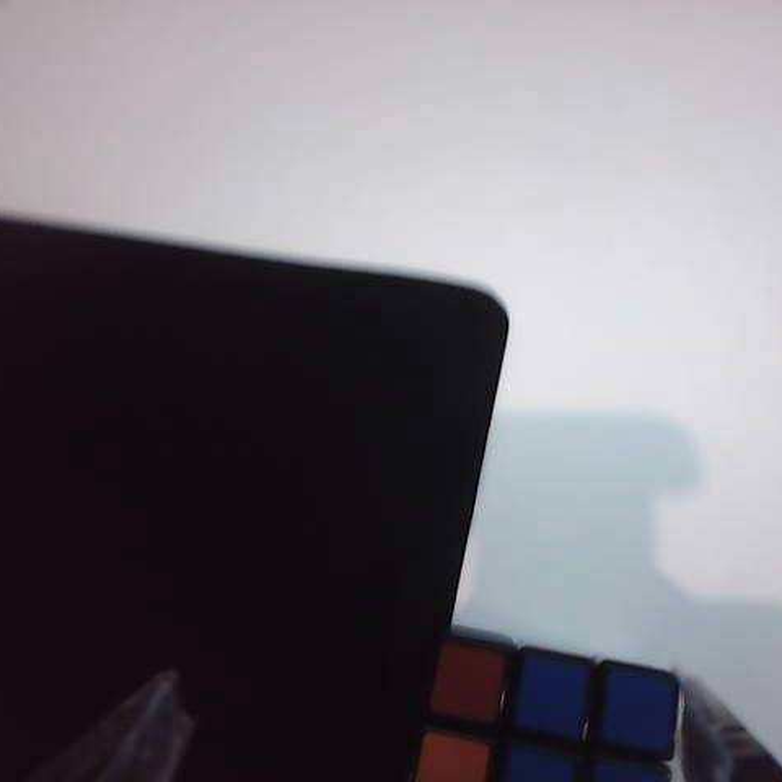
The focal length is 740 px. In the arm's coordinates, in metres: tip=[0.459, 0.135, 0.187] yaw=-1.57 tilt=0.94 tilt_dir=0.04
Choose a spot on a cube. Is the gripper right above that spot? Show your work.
Cube: at (549, 709)
Spot straight below the gripper: (474, 685)
Gap right in the image ≈ 0.018 m
Gap up in the image ≈ -0.004 m
Image right, in the arm's axes = (cos(yaw), sin(yaw)) = (cos(-1.57), sin(-1.57)) = (0.001, -1.000)
Image up, in the arm's axes = (-sin(yaw), cos(yaw)) = (1.000, 0.001)
Move = gap right × image right + gap up × image up = 0.018 × (0.001, -1.000) + (-0.004) × (1.000, 0.001) = (-0.004, -0.018) m
New position = tip + move = (0.459, 0.135) + (-0.004, -0.018) = (0.455, 0.117) m
Distance to move = √((-0.004)² + (-0.018)²) = 0.018 m
Lined up (within 0.02 m)? 0.018 < 0.02, so yes
